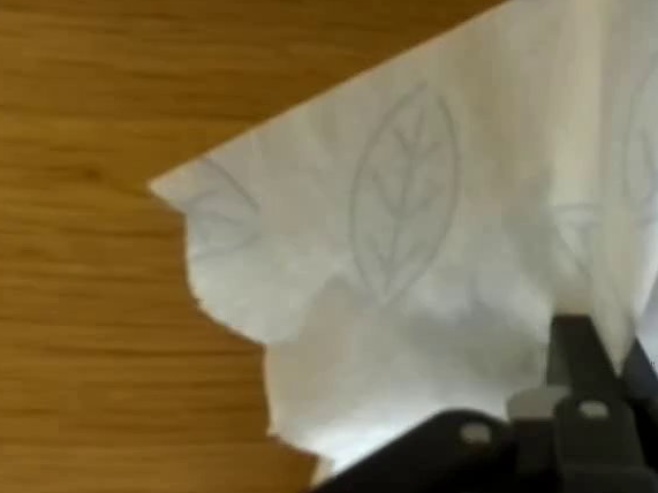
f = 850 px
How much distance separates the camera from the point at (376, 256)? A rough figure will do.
~6 inches
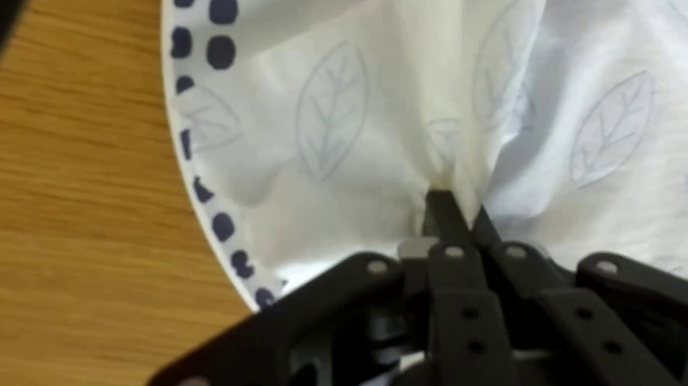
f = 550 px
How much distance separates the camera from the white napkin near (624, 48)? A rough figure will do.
~6 inches
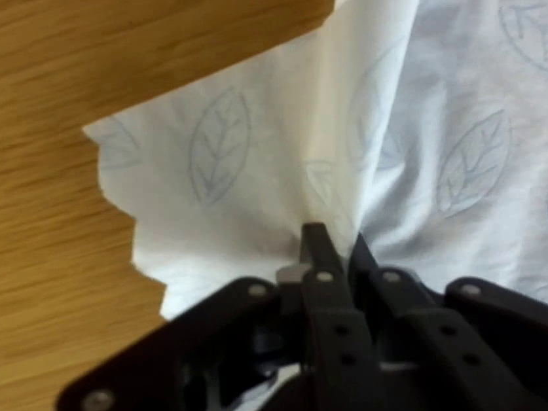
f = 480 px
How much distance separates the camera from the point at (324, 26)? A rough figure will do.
~6 inches
